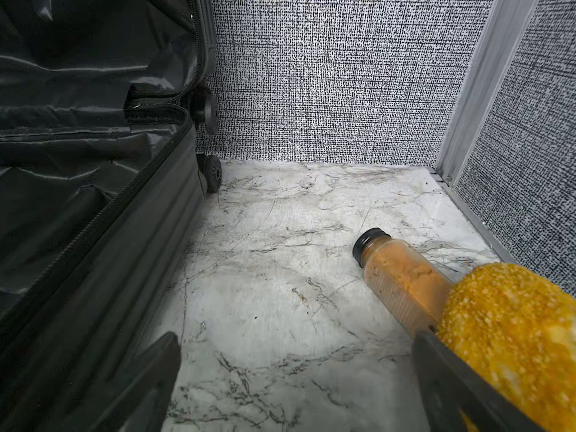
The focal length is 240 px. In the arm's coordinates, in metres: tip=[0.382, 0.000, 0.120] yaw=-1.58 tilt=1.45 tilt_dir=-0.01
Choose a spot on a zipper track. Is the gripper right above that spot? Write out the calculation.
Zipper track: at (91, 224)
Spot straight below the gripper: below the image
Gap right in the image ≈ -0.116 m
Gap up in the image ≈ 0.056 m
Image right, in the arm's axes = (cos(yaw), sin(yaw)) = (cos(-1.58), sin(-1.58)) = (-0.009, -1.000)
Image up, in the arm's axes = (-sin(yaw), cos(yaw)) = (1.000, -0.009)
Move = gap right × image right + gap up × image up = -0.116 × (-0.009, -1.000) + 0.056 × (1.000, -0.009) = (0.057, 0.115) m
New position = tip + move = (0.382, 0.000) + (0.057, 0.115) = (0.439, 0.115) m
Distance to move = √(0.057² + 0.115²) = 0.128 m
Lined up (within 0.02 m)? 0.128 ≥ 0.02, so no
